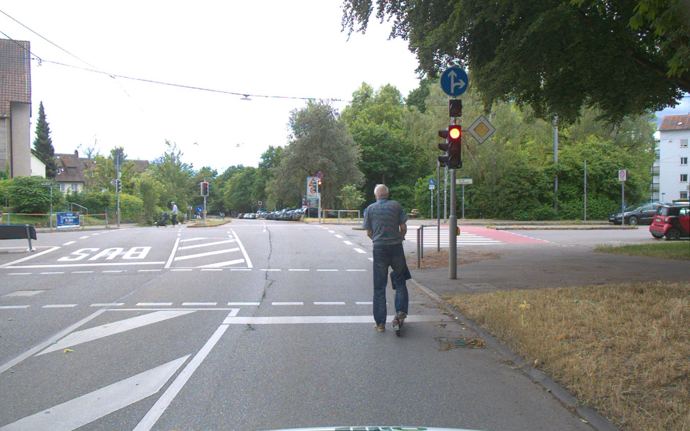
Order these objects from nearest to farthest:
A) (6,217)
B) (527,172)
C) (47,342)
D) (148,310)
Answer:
(47,342)
(148,310)
(6,217)
(527,172)

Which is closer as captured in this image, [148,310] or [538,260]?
[148,310]

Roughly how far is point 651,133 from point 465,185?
54.0 feet

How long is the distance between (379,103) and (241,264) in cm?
6675

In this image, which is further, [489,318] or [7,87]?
[7,87]

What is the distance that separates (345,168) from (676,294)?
44.5 m

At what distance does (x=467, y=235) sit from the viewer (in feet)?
88.8

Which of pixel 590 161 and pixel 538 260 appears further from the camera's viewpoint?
pixel 590 161

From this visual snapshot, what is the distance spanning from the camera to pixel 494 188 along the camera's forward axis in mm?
44023

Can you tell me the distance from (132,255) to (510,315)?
1373 centimetres

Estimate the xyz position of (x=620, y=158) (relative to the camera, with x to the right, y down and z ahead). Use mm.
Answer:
(20405, -3823, 43826)

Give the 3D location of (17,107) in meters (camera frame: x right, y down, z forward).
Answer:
(-25.32, -7.53, 44.02)

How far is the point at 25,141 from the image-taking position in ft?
145

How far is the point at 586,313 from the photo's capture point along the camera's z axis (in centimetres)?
689

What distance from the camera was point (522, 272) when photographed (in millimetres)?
12891

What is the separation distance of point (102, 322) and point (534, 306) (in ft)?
18.6

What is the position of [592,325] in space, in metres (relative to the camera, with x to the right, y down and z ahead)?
(2.55, 1.14, 6.13)

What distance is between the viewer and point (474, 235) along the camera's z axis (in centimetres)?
2702

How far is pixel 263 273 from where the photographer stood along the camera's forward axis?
13.4m

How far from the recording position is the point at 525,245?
22.0 meters

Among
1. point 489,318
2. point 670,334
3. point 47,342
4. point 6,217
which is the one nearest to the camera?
point 670,334

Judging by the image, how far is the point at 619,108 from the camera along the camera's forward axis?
17.9 meters

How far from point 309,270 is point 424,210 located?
35.0m
